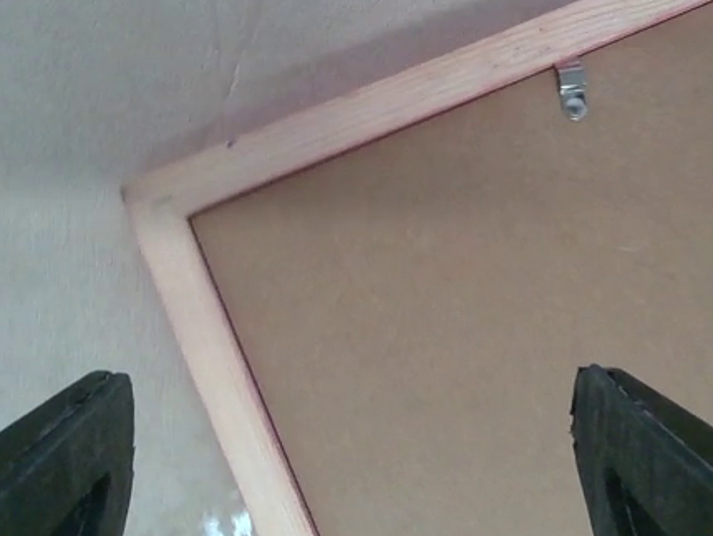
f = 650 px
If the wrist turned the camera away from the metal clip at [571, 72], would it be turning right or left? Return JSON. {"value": "left"}
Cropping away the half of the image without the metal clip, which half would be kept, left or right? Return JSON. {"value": "right"}
